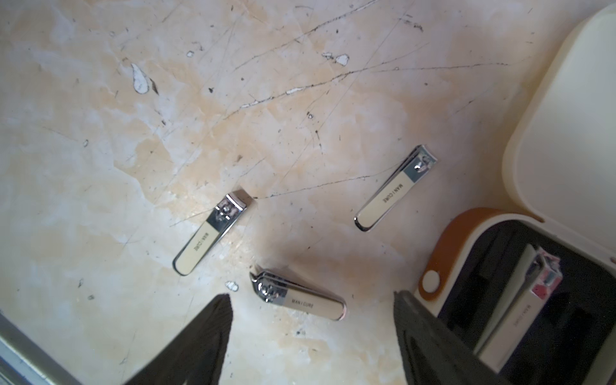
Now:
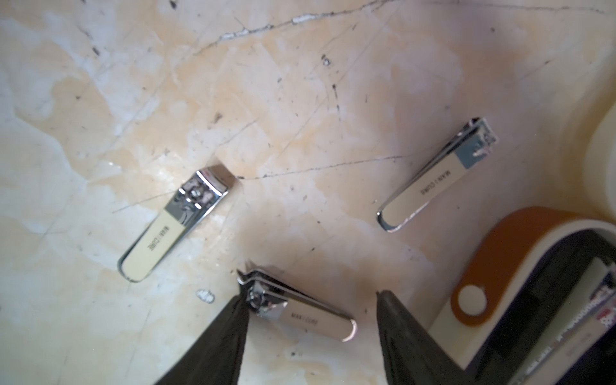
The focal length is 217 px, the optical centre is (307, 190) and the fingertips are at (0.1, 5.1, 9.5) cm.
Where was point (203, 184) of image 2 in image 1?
[230, 203]
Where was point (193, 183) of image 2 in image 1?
[224, 202]
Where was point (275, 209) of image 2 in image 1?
[280, 219]
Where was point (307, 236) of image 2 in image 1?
[304, 238]
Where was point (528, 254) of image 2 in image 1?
[465, 242]
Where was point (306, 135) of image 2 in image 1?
[299, 165]
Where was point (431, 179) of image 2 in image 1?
[389, 191]
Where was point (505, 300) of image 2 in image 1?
[451, 279]
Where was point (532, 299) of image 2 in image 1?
[481, 279]
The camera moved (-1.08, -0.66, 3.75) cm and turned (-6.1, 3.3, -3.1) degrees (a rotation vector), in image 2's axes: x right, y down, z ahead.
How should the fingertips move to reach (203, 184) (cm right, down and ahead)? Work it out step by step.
In image 1: (230, 203)
Lens distortion: small
Corrected for the turn = (230, 203) rotated by (6.1, -3.3, 3.1) degrees = (216, 175)
Shift in x = 216 - 203 = 13 px
Pixels from centre = 216 - 307 = -91 px
Depth = (focal length * move right - pixels from centre * move ahead) / shift = (217 * (-1.08) - (-91) * 3.75) / 13 = (-234.36 - (-341.25)) / 13 = 106.89 / 13 = 8.2 cm
Right of the camera = (x - centre x) * depth / focal length = (203 - 307) * 8.2 / 217 = -3.9 cm
Down from the camera = (y - centre y) * depth / focal length = (184 - 190) * 8.2 / 217 = -0.2 cm
From the fingertips = (right, down, depth) - fingertips = (-3.9, -0.2, 8.2) - (0.1, 5.1, 9.5) = (-4.0, -5.3, -1.3) cm
Between the fingers? no
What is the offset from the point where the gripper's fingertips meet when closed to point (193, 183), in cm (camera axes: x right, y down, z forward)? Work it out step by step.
In image 1: (224, 202)
Lens distortion: small
Corrected for the turn = (224, 202) rotated by (6.1, -3.3, 3.1) degrees = (209, 174)
Shift in x = 209 - 193 = 16 px
Pixels from centre = 209 - 307 = -98 px
Depth = (focal length * move right - pixels from centre * move ahead) / shift = (217 * (-1.08) - (-98) * 3.75) / 16 = (-234.36 - (-367.5)) / 16 = 133.14 / 16 = 8.3 cm
Right of the camera = (x - centre x) * depth / focal length = (193 - 307) * 8.3 / 217 = -4.4 cm
Down from the camera = (y - centre y) * depth / focal length = (183 - 190) * 8.3 / 217 = -0.3 cm
From the fingertips = (right, down, depth) - fingertips = (-4.4, -0.3, 8.3) - (0.1, 5.1, 9.5) = (-4.5, -5.4, -1.2) cm
Between the fingers? no
